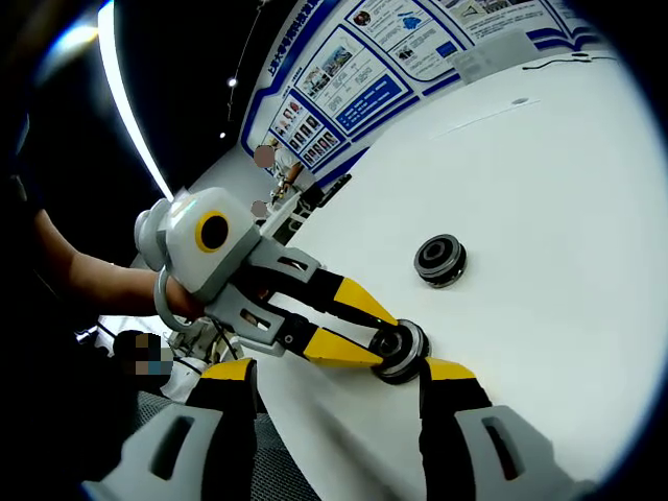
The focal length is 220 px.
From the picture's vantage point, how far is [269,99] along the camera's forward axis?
2.574 m

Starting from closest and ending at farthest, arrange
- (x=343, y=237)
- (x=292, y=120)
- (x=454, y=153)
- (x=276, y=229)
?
(x=454, y=153), (x=343, y=237), (x=276, y=229), (x=292, y=120)

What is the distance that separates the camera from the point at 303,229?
0.668 meters

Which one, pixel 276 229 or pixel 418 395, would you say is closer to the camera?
pixel 418 395

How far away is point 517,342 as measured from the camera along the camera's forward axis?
0.086 metres

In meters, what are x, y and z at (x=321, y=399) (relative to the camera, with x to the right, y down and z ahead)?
(-0.014, 0.120, 0.161)

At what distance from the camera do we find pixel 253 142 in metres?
3.707

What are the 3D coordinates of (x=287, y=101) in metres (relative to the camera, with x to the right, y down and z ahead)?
(-0.712, -2.201, 2.474)

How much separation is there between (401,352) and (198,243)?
14.3 cm

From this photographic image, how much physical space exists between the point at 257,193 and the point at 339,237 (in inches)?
175.01

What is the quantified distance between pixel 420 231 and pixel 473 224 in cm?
6.6

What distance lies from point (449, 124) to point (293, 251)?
48.6cm

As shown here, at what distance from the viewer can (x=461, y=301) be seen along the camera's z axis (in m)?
0.136

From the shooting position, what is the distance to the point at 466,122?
33.9 cm

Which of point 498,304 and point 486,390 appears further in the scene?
point 498,304

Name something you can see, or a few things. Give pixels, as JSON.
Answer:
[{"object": "rubber ring", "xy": [423, 342]}]

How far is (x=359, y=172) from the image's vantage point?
2.218ft

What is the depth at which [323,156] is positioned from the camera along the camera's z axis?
3.109 metres
